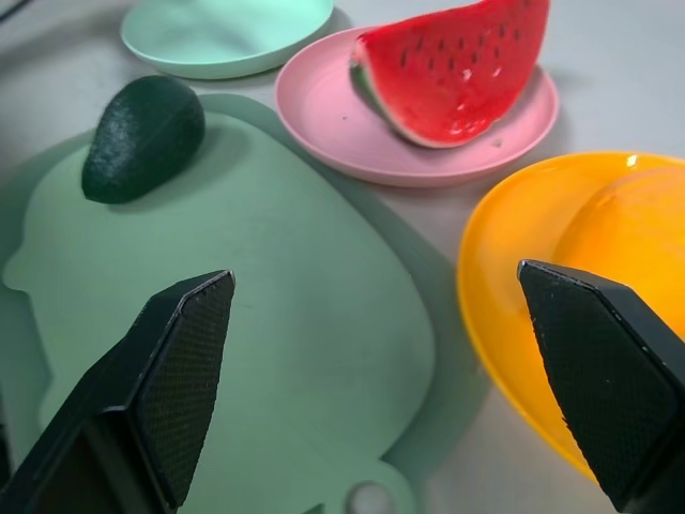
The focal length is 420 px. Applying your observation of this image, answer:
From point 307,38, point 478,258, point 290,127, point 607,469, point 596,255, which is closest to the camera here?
point 607,469

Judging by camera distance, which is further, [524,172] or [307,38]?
[307,38]

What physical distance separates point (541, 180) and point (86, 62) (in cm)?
41.2

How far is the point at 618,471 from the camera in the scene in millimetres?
67

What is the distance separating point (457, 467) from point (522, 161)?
0.19 meters

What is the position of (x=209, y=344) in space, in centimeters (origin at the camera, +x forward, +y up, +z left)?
(8.3, -1.7, 2.5)

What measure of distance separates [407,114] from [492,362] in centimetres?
14.4

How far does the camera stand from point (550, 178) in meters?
0.24

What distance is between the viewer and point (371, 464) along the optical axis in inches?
6.59

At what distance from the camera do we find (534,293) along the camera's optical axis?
94mm

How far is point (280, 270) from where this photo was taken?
8.99 inches

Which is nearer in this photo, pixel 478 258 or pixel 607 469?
pixel 607 469

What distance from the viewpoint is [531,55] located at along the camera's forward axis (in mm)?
270

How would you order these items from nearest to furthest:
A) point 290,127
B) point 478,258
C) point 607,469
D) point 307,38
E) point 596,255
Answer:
point 607,469, point 596,255, point 478,258, point 290,127, point 307,38

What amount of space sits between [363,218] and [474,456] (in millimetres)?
135

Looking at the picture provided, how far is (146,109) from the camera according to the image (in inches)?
9.74

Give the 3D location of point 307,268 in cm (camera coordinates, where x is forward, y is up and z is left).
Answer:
(22.8, -0.6, 1.6)

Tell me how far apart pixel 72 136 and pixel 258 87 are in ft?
0.49

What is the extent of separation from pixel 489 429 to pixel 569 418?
107 mm

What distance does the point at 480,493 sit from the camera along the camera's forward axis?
0.535 feet

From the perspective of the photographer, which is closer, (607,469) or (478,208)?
(607,469)

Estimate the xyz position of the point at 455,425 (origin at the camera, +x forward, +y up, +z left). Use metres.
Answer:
(0.177, -0.071, -0.050)

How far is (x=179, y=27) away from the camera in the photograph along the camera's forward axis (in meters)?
0.42
